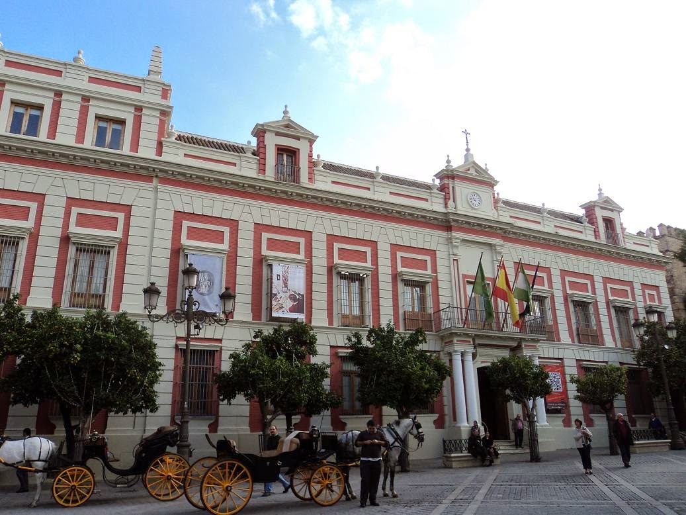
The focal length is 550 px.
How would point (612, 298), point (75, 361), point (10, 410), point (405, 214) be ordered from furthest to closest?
point (612, 298), point (405, 214), point (10, 410), point (75, 361)

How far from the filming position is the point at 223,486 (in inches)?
314

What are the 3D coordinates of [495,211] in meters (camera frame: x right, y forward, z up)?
(6.47, 23.44, 1.96)

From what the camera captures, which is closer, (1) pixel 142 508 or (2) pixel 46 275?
(1) pixel 142 508

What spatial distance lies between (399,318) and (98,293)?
392 inches

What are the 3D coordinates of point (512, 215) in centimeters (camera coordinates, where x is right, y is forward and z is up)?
(743, 2417, 184)

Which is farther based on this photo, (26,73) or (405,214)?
(405,214)

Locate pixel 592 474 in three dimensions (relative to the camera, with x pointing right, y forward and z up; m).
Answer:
(5.61, 12.39, -4.87)

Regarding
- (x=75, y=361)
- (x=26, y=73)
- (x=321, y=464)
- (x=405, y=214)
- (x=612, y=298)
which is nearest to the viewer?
(x=321, y=464)

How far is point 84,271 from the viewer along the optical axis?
16.0m

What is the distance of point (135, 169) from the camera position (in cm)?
1722

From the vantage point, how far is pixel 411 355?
1551 cm

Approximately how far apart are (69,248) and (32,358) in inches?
188

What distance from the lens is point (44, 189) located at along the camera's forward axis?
1605 centimetres

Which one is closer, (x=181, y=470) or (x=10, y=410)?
(x=181, y=470)

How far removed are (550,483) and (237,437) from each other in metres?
8.73

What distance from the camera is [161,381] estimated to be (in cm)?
1560

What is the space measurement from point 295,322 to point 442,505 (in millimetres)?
8309

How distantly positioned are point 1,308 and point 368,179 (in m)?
13.0

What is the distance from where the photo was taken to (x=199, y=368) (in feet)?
53.4

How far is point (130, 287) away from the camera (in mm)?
16141

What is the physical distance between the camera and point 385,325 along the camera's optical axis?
62.8 feet

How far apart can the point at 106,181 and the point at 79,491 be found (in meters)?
10.4
